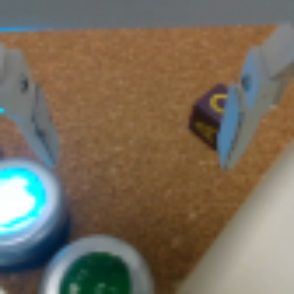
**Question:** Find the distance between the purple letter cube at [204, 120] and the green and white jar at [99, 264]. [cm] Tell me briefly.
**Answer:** Straight line: 14.4 cm.

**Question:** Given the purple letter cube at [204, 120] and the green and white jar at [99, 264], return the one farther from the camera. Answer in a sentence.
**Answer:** That would be the purple letter cube.

